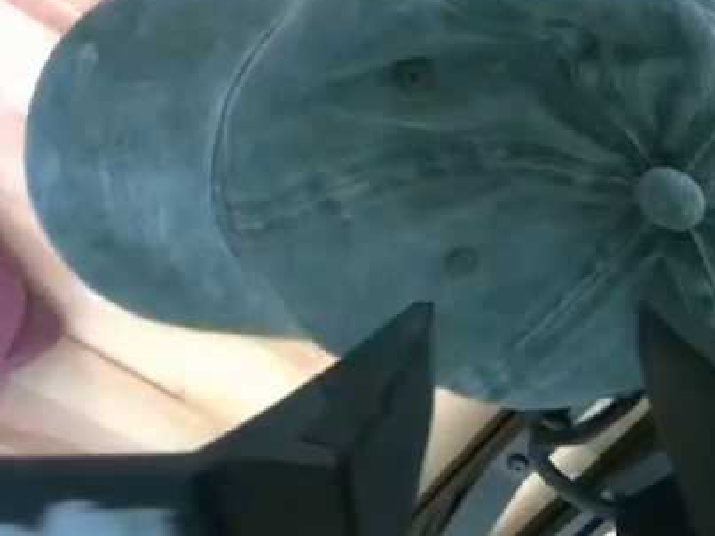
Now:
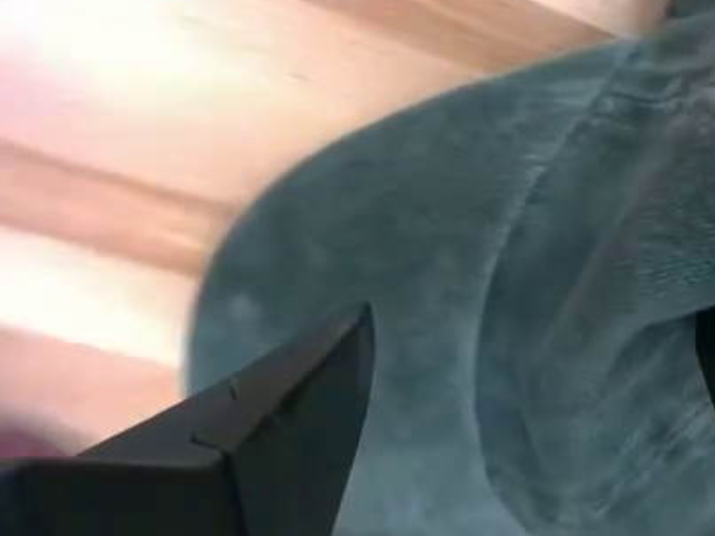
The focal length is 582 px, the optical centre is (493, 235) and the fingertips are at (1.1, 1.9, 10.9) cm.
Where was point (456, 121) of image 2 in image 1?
out of view
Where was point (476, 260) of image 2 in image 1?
[243, 48]
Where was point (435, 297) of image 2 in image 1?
[209, 70]
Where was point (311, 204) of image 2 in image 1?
out of view
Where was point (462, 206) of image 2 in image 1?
[245, 15]
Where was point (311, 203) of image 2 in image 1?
out of view
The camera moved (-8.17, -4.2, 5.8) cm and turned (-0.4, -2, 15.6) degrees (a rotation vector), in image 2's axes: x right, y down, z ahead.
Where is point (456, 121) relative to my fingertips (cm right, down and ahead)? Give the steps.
Same point in image 1: out of view, so can't triangulate
Depth by eye ≈ 13.3 cm
Right of the camera = (x - centre x) × depth / focal length = (456 - 493) × 13.3 / 582 = -0.8 cm
Down from the camera = (y - centre y) × depth / focal length = (121 - 235) × 13.3 / 582 = -2.6 cm
Offset = (right, down, depth) - fingertips = (-0.8, -2.6, 13.3) - (1.1, 1.9, 10.9) = (-1.9, -4.5, 2.4) cm
Between the fingers? no
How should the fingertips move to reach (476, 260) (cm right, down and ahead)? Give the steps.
Same point in image 1: (243, 48)
Lens distortion: small
Without the rotation = (243, 48) rotated by (0.4, 2, -15.6) degrees = (225, 117)
Disparity in x = 225 - 476 = -251 px
Pixels from centre = 225 - 493 = -268 px
Depth = (focal length × move right - pixels from centre × move ahead) / disparity = (582 × (-8.17) - (-268) × 5.8) / (-251) = (-4754.94 - (-1554.4)) / (-251) = -3200.54 / (-251) = 12.8 cm
Right of the camera = (x - centre x) × depth / focal length = (476 - 493) × 12.8 / 582 = -0.4 cm
Down from the camera = (y - centre y) × depth / focal length = (260 - 235) × 12.8 / 582 = 0.5 cm
Offset = (right, down, depth) - fingertips = (-0.4, 0.5, 12.8) - (1.1, 1.9, 10.9) = (-1.5, -1.4, 1.9) cm
Between the fingers? no
